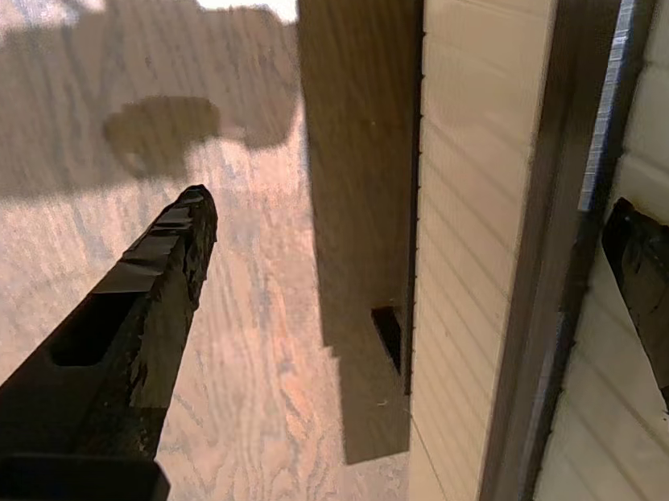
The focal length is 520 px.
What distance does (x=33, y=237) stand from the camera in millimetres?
393

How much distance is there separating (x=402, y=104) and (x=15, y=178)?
0.282 metres

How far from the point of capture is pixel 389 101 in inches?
15.67

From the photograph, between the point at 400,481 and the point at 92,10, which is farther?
the point at 400,481

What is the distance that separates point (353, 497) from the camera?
63.8 cm

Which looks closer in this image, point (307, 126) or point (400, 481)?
point (307, 126)

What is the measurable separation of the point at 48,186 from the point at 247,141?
142 millimetres

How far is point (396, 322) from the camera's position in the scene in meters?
0.481

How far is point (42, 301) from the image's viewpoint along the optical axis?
0.421 meters

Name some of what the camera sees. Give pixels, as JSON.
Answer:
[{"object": "dark strip", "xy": [556, 193]}]

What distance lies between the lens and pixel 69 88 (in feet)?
1.135

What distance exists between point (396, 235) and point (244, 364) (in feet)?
0.621

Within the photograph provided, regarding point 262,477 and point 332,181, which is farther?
point 262,477

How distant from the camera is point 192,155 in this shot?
0.386 m

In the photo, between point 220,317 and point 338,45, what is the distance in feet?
0.816

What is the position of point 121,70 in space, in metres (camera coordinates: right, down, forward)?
(-0.140, -0.119, 0.347)

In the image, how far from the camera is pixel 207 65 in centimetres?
35.7

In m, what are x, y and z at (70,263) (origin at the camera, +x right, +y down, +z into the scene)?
(-0.202, 0.009, 0.409)
